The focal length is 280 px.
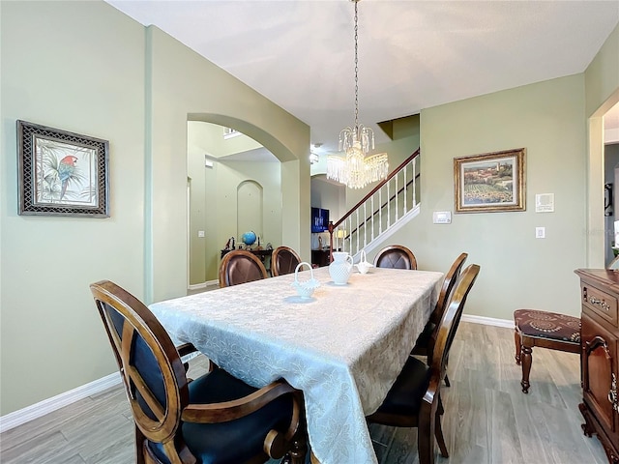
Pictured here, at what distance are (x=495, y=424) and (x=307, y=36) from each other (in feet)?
10.2

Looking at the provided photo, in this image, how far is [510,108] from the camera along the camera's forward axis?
3281 mm

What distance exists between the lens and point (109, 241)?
2100 millimetres

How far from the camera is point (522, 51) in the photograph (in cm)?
260

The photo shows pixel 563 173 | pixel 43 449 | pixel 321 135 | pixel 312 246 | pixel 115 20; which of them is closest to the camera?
pixel 43 449

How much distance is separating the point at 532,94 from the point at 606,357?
306cm

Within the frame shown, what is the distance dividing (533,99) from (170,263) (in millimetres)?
4223

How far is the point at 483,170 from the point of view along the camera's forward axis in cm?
340

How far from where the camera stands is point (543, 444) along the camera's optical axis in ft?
4.88

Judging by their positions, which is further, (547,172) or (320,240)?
(320,240)

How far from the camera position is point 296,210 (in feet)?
13.9

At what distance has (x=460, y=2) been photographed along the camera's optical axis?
6.66 feet

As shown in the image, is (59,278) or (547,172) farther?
(547,172)

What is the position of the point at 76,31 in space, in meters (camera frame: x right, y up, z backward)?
(-1.61, 1.39, -1.93)

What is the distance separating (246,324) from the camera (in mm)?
1146

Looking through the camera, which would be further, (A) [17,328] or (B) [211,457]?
(A) [17,328]

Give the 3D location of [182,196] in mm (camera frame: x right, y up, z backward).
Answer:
(-1155, 321, -2529)

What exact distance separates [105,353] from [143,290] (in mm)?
505

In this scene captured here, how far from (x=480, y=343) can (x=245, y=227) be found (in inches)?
203

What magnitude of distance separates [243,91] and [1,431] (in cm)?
334

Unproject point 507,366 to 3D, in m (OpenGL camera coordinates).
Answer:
(1.64, -1.12, -2.31)

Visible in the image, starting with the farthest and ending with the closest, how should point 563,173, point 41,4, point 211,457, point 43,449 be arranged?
1. point 563,173
2. point 41,4
3. point 43,449
4. point 211,457

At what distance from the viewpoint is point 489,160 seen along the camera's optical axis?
337 cm
